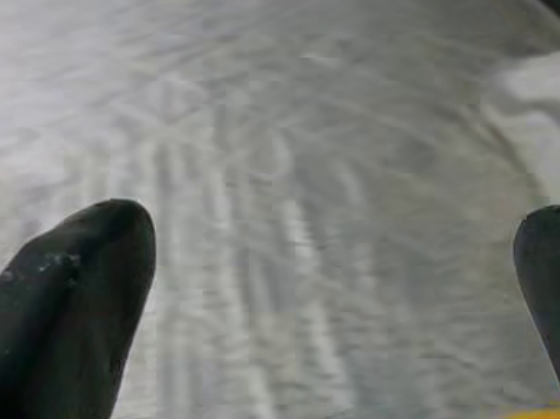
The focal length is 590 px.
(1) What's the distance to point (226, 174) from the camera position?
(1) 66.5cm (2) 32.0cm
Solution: (1) 66.5cm
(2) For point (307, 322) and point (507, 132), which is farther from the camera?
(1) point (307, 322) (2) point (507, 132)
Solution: (2) point (507, 132)
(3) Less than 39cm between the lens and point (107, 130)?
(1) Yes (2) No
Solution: (2) No
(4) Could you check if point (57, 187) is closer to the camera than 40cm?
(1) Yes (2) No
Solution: (2) No
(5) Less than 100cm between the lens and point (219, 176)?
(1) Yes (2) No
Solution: (1) Yes
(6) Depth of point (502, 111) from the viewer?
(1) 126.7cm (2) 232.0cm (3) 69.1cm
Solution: (3) 69.1cm
